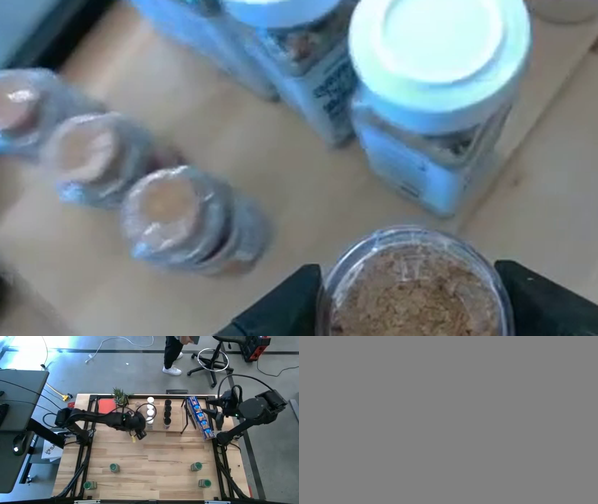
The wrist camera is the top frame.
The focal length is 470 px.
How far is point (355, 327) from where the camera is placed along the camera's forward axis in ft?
0.282

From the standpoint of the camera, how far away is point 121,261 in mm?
244

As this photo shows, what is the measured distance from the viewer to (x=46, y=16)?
352 millimetres

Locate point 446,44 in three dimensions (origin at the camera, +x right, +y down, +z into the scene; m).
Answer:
(0.037, -0.031, 0.114)

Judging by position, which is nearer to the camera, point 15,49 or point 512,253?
point 512,253

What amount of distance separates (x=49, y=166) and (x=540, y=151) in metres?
0.235

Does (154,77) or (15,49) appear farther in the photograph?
(15,49)

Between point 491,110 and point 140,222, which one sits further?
point 140,222

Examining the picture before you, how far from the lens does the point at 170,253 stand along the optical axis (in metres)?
0.174

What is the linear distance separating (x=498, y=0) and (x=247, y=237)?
137 millimetres

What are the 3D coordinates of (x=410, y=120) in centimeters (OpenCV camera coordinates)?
(2.9, -1.2, 11.7)

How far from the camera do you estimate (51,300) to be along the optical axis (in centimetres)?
24.9

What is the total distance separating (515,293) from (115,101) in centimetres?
24.6

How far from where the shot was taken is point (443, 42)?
11.4 cm

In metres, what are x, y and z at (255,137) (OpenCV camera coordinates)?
(-0.021, -0.015, 0.244)

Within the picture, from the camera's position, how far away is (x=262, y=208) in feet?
0.760

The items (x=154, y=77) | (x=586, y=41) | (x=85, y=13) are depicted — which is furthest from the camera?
(x=85, y=13)

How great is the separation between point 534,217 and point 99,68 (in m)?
0.297

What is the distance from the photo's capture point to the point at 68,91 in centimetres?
22.4

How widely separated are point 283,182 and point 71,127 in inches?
3.59

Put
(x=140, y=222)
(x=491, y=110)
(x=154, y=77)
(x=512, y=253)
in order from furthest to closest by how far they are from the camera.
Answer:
1. (x=154, y=77)
2. (x=512, y=253)
3. (x=140, y=222)
4. (x=491, y=110)

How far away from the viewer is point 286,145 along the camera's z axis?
0.238 metres

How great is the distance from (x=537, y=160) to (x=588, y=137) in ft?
0.100
